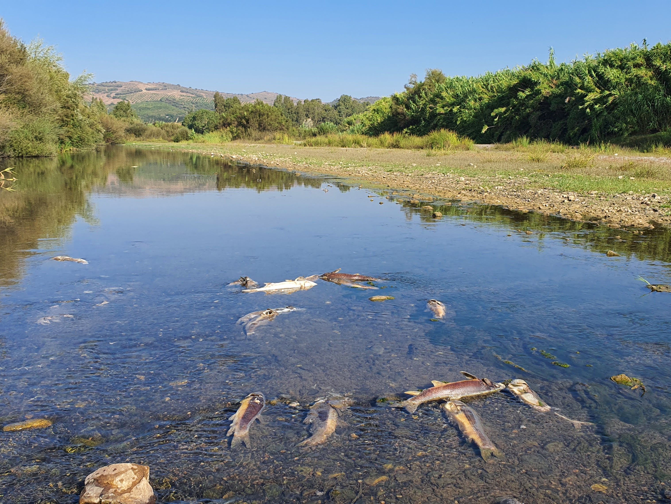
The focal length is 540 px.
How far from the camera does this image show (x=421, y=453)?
253 cm

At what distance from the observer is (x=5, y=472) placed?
7.74 ft

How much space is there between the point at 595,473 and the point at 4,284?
514 centimetres

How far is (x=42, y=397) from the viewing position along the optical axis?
301 centimetres

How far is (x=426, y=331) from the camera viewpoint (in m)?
4.06

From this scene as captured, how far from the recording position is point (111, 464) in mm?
2344

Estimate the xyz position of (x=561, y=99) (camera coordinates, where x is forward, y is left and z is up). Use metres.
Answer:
(29.56, -12.49, 8.40)

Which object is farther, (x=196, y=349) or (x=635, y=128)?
(x=635, y=128)

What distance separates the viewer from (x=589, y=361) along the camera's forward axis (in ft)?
11.6

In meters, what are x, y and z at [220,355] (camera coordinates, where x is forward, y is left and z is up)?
(3.61, 0.76, -0.69)

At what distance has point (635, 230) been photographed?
8018mm

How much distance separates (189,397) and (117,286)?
8.25ft

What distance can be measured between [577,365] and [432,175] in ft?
43.5

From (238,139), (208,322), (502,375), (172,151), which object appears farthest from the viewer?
(238,139)

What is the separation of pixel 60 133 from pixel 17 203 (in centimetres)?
2469

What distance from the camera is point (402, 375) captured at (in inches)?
132

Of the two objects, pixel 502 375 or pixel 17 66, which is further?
pixel 17 66

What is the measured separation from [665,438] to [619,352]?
110cm

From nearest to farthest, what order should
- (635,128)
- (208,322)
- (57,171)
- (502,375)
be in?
(502,375), (208,322), (57,171), (635,128)

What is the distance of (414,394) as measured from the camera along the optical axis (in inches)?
121

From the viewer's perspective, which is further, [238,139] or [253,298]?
[238,139]

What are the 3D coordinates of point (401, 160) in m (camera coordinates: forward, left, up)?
(22.94, -2.82, 3.89)

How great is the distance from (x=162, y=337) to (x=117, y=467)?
5.63 ft
